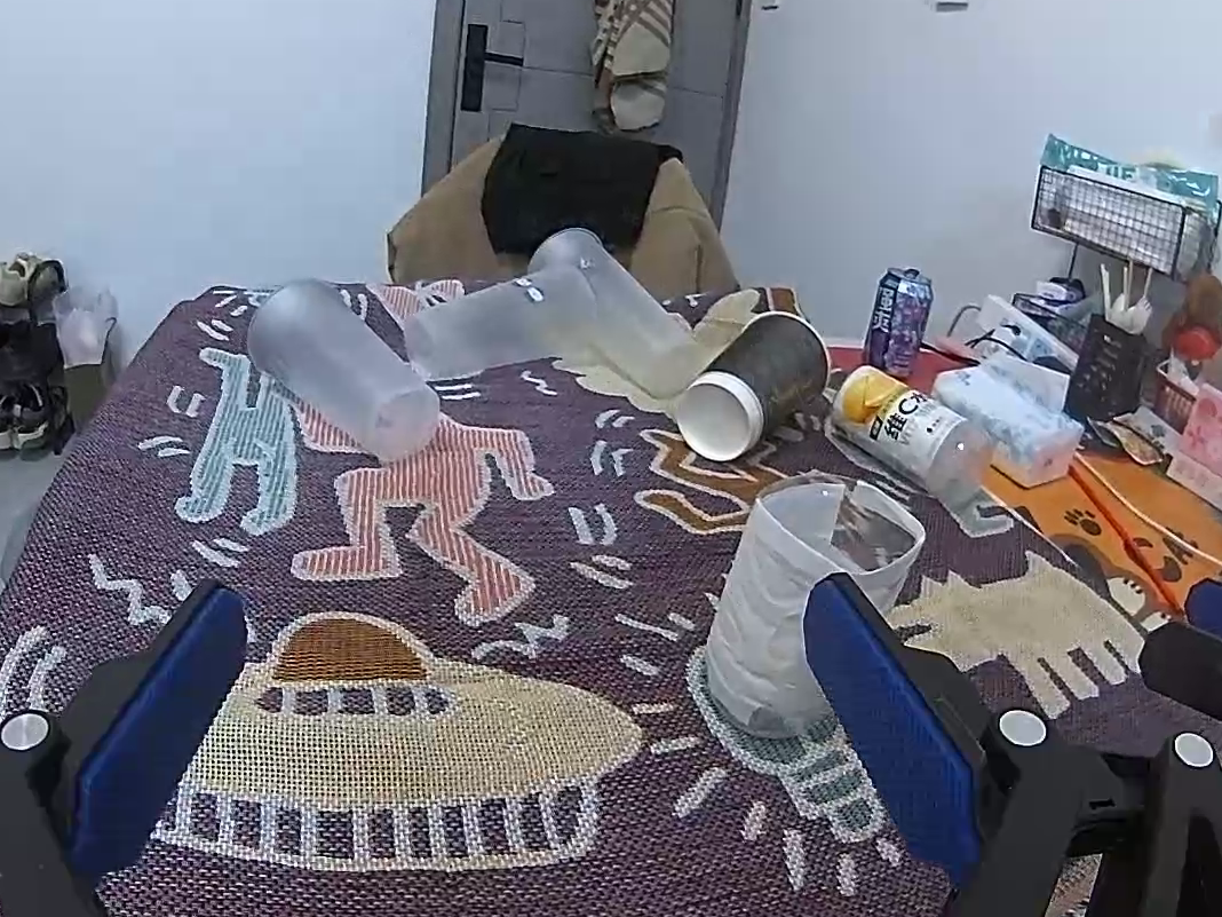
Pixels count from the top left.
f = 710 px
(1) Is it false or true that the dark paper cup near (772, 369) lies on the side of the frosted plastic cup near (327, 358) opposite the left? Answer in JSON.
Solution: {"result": "true"}
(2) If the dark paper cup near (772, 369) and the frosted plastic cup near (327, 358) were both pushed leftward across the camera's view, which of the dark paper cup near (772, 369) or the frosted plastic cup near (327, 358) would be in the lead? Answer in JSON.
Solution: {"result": "the frosted plastic cup"}
